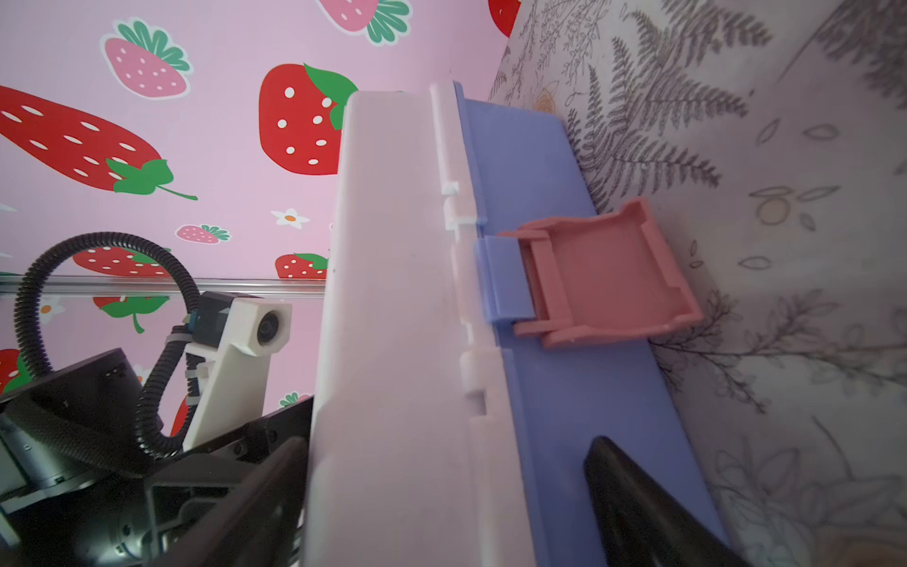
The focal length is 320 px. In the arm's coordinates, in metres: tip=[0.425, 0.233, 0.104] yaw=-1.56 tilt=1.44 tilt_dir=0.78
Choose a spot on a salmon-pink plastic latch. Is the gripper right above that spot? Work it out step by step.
Salmon-pink plastic latch: at (615, 268)
Where the gripper would land: (676, 446)
Gap right in the image ≈ 0.011 m (as if seen from straight overhead; perspective puts the point's pixel left of the landing spot)
Gap up in the image ≈ 0.056 m
Image right, in the arm's axes = (cos(yaw), sin(yaw)) = (cos(-1.56), sin(-1.56)) = (0.011, -1.000)
Image up, in the arm's axes = (-sin(yaw), cos(yaw)) = (1.000, 0.011)
Move = gap right · image right + gap up · image up = 0.011 · (0.011, -1.000) + 0.056 · (1.000, 0.011) = (0.056, -0.010) m
Goal = tip + move = (0.425, 0.233) + (0.056, -0.010) = (0.481, 0.223) m
Distance to move = √(0.056² + (-0.010)²) = 0.057 m
Lined up (within 0.02 m)? 0.057 ≥ 0.02, so no
